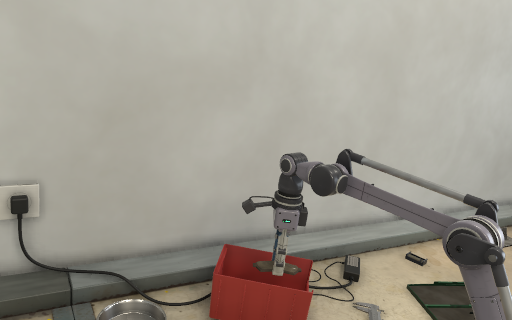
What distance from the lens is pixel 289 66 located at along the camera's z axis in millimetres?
1269

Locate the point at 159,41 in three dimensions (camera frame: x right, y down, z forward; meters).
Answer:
(-0.232, -0.285, 1.073)

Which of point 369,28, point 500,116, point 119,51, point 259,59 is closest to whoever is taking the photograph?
point 119,51

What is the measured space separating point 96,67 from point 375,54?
0.844 m

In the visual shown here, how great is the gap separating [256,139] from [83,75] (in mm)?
501

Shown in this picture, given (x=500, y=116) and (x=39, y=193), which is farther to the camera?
(x=500, y=116)

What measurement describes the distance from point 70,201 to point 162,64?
404 millimetres

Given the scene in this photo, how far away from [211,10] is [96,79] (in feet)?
1.074

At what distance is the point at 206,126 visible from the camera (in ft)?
3.952

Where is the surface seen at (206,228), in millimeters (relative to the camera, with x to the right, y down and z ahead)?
(-145, 201, 1311)

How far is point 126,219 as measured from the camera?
117.9cm

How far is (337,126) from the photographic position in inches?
56.16

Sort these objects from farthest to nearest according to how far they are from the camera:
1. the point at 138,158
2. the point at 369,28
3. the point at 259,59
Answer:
the point at 369,28, the point at 259,59, the point at 138,158

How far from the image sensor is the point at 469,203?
745 millimetres

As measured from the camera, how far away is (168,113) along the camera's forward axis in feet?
3.745

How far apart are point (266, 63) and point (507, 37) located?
3.444 feet

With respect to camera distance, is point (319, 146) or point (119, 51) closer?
point (119, 51)

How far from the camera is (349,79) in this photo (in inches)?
54.68

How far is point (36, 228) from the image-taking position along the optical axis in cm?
107.4

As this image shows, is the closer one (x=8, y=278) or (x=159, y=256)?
(x=8, y=278)

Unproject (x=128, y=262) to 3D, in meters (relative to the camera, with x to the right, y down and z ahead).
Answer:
(-0.338, 0.272, 1.184)

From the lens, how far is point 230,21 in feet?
3.747
